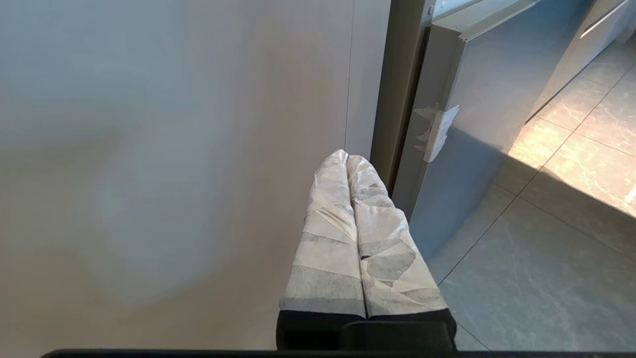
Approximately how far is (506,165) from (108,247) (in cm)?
141.9

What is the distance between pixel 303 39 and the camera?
1.020 ft

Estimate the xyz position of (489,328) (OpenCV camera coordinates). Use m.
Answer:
(0.478, 0.412, 0.893)

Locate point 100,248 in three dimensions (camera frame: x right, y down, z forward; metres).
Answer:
(-0.184, 0.058, 0.276)

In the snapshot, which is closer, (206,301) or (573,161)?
(206,301)

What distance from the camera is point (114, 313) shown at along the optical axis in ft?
1.067

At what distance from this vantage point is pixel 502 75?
52.4cm

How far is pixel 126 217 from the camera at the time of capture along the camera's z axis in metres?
0.277

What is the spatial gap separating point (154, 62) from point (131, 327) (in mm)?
291

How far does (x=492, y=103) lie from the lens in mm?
567

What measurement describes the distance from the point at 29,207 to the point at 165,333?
0.829 feet

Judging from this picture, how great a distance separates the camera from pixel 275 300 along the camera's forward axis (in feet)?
1.899

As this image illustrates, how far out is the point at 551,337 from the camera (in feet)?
2.883

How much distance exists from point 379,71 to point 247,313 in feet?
1.393

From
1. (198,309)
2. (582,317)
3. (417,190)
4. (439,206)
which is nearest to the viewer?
(198,309)

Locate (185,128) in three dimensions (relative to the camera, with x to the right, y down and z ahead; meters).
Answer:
(-0.110, -0.043, 0.273)

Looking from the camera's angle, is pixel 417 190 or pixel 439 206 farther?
pixel 439 206

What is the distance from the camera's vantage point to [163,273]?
0.345 m

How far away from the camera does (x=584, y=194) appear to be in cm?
122.8

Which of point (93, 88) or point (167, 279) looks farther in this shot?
point (167, 279)

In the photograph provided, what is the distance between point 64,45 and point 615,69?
2.547 meters

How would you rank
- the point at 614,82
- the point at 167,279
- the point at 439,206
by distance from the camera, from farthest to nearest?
1. the point at 614,82
2. the point at 439,206
3. the point at 167,279

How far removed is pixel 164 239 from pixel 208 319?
0.194 m
